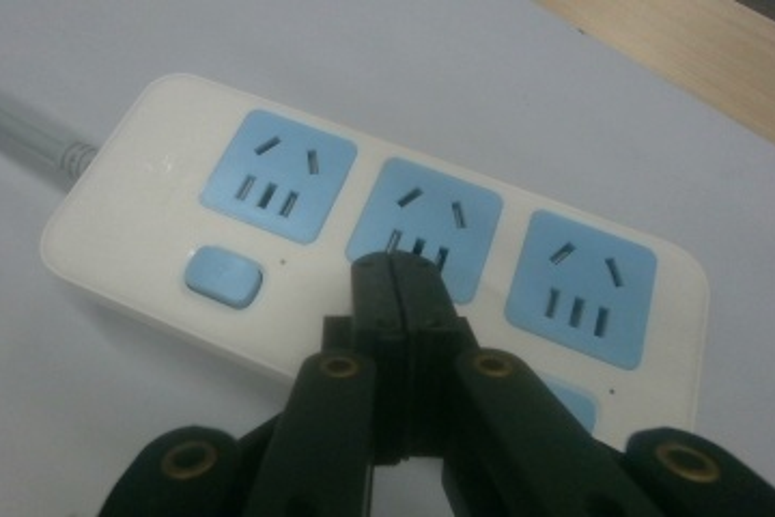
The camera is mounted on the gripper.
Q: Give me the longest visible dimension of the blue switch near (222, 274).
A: 1.9 cm
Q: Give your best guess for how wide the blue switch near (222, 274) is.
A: 1.2 cm
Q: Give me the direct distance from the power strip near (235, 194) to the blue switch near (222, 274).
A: 2.3 cm
